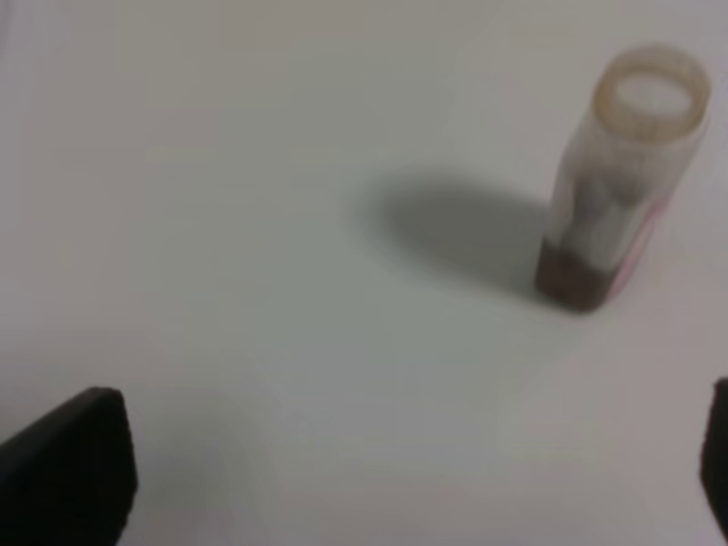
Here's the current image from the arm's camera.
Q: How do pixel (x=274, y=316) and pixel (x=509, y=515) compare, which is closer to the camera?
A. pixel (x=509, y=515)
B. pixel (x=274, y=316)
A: A
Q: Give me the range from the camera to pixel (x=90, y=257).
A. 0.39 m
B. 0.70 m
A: A
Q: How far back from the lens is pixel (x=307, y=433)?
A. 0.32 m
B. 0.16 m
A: A
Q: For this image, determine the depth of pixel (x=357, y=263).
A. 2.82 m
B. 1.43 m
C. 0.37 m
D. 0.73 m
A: C
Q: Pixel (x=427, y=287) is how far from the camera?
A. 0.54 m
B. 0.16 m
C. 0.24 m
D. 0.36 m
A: D
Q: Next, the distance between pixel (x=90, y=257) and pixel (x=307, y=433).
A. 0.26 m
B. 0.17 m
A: B
